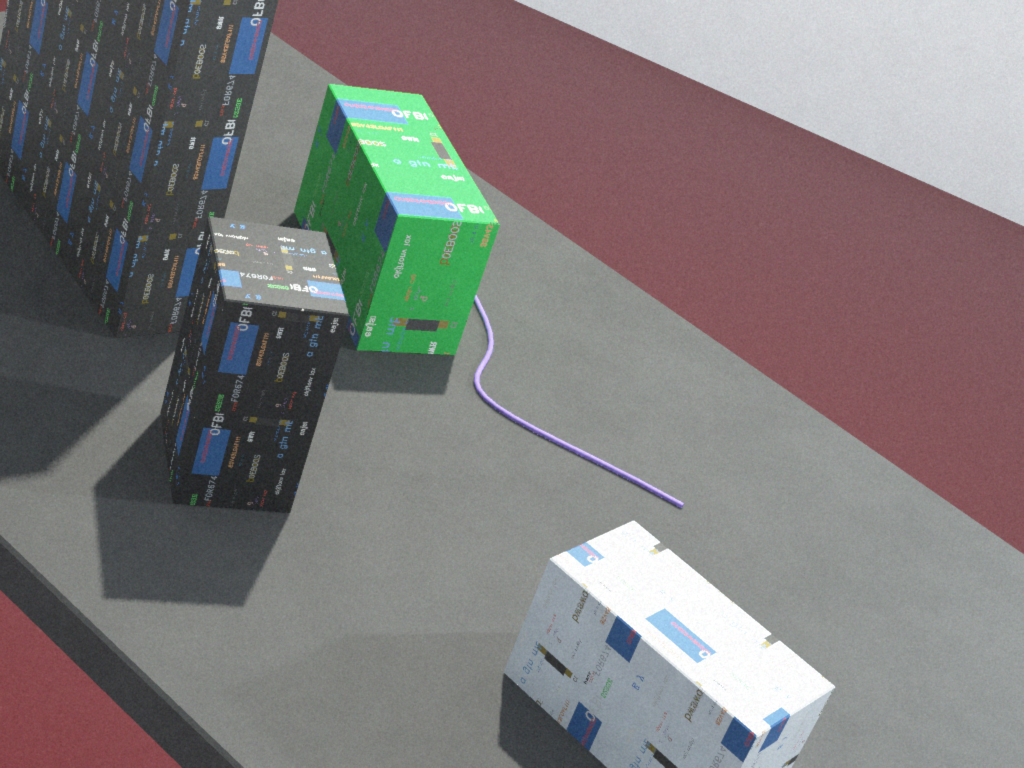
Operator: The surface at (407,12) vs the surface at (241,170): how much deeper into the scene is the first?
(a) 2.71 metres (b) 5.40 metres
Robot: (a) 2.71 metres
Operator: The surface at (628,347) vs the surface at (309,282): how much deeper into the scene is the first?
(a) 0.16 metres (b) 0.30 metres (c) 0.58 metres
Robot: (b) 0.30 metres
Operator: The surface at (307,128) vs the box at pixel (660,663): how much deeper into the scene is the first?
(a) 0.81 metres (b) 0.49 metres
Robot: (b) 0.49 metres
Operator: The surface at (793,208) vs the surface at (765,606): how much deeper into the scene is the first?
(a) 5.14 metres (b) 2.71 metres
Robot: (b) 2.71 metres
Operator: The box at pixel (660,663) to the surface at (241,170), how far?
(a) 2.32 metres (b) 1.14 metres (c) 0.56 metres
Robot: (c) 0.56 metres
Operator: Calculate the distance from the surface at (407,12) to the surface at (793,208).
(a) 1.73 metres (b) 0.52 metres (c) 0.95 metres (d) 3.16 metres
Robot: (c) 0.95 metres
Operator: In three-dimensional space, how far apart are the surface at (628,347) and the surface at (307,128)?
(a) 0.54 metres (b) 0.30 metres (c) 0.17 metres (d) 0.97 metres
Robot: (b) 0.30 metres
